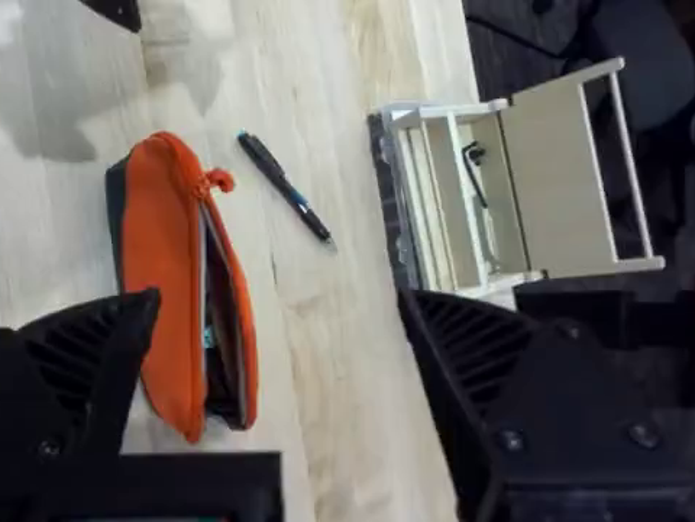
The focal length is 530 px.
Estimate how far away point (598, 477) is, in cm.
10.0
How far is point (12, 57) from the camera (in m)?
0.403
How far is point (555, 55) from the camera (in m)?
2.056
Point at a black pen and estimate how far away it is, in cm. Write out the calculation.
Pixel: (254, 147)
Opposite edges: (241, 132), (333, 245)
Span in pixels = √((333 - 241)² + (245 - 132)²) = 146 px
Physical span ≈ 13.8 cm
Distance from the camera = focal length × physical span / span in pixels = 530 × 13.8 / 146 = 50.1 cm
